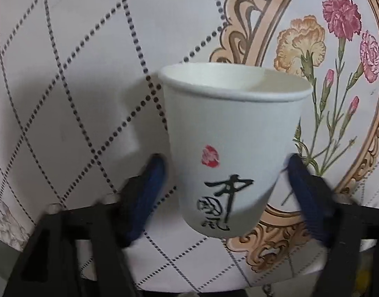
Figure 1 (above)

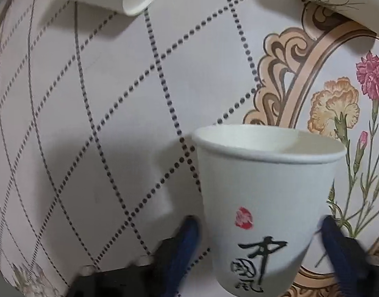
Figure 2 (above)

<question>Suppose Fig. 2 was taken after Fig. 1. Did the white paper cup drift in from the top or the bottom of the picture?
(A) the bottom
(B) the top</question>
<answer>B</answer>
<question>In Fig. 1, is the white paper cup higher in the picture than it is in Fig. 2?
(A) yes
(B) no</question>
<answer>A</answer>
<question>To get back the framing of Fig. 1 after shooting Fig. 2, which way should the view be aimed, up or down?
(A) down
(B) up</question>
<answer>A</answer>
